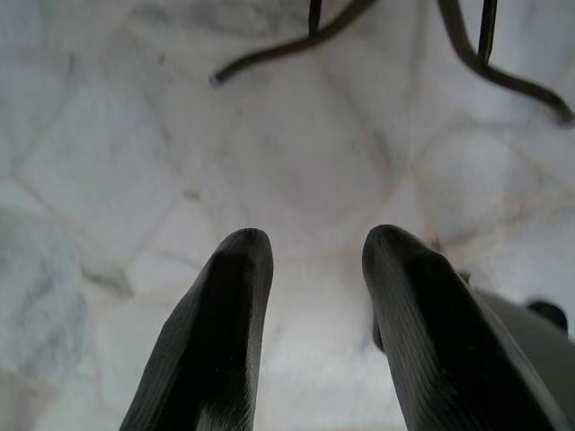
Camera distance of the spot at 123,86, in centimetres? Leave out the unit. 82.1
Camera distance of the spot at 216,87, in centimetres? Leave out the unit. 75.1
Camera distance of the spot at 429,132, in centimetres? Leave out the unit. 66.9
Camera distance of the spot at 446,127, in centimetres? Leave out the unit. 66.6
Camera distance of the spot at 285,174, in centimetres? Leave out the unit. 69.5
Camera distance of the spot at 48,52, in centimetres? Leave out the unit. 85.7
